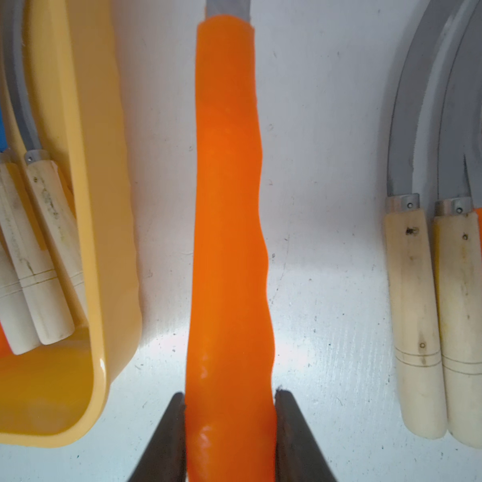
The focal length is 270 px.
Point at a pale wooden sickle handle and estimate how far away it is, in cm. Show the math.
Position in the image: (408, 252)
Opposite edges: (404, 212), (425, 437)
Size in the image = √((425 - 404)² + (437 - 212)²) = 226 px
Physical size ≈ 11.9 cm
Distance = focal length · physical size / size in the image = 270 · 11.9 / 226 = 14.2 cm
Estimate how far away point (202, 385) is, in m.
0.069
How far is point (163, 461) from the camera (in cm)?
6.2
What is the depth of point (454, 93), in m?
0.136
